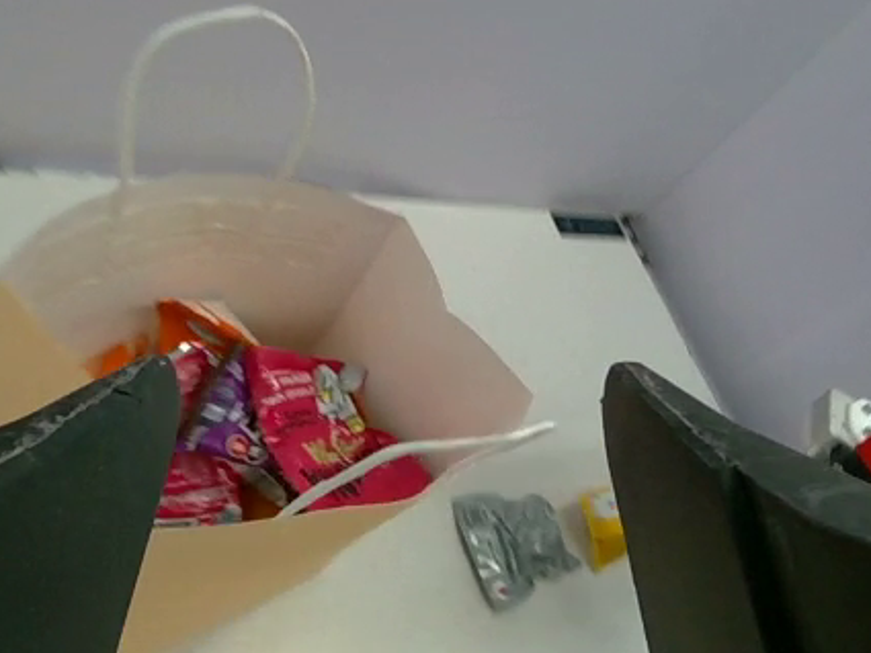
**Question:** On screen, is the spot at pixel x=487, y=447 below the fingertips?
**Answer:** yes

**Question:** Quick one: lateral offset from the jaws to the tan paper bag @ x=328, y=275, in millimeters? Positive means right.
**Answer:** -42

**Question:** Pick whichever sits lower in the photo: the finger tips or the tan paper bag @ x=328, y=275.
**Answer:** the finger tips

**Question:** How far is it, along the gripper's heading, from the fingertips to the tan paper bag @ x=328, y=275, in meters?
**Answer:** 0.196

